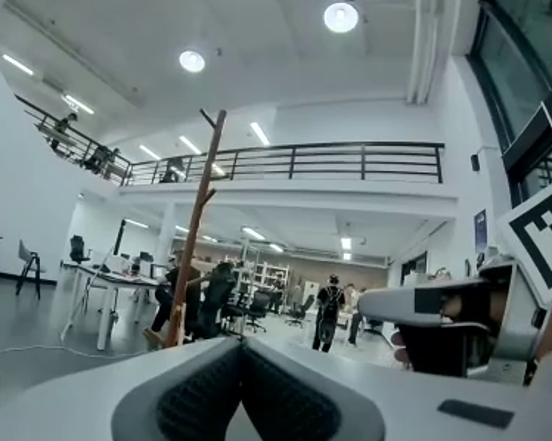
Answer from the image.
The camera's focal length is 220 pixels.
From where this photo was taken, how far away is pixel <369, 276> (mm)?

6958 millimetres

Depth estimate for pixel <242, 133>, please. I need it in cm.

693.1 centimetres

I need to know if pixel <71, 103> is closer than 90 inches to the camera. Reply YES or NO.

NO

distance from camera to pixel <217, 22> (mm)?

3855 millimetres

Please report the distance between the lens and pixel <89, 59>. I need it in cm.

429.1 centimetres

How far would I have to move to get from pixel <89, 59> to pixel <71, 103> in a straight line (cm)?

226.4 centimetres

